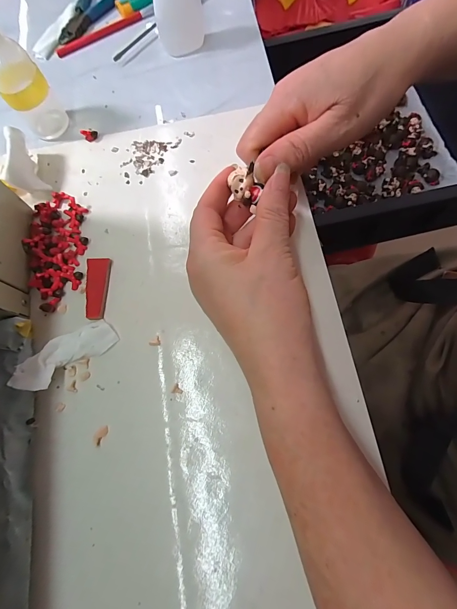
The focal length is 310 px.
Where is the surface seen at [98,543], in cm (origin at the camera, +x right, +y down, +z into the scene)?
(-8.2, 15.1, 19.5)

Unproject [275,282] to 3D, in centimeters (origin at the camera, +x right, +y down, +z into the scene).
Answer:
(2.5, -1.2, 16.6)

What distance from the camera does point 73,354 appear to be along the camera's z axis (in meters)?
0.225

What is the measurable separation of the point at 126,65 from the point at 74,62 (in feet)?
0.191

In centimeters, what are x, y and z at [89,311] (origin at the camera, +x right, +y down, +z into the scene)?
(-10.6, 0.5, 23.3)

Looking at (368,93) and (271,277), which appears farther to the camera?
(368,93)

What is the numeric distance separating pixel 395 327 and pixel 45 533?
34.8 centimetres

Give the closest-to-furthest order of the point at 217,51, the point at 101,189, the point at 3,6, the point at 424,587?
the point at 424,587, the point at 101,189, the point at 217,51, the point at 3,6

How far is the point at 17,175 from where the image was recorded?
0.256 metres

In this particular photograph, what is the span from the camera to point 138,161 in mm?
280

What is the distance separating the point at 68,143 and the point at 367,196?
19.57 inches

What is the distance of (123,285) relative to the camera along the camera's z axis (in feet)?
0.803

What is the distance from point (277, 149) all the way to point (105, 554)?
0.276 meters

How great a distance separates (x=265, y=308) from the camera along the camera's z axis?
160 mm

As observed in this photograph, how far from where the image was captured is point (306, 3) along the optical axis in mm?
870

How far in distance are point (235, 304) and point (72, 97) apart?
299 millimetres

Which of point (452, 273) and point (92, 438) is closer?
point (92, 438)

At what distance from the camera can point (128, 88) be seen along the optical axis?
1.002 feet

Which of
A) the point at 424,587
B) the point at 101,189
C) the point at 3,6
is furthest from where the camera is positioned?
the point at 3,6

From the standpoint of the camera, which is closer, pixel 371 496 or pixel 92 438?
pixel 371 496

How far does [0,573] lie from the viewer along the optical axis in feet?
0.586

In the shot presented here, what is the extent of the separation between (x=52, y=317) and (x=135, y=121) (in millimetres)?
200

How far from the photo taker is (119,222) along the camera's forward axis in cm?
26.3
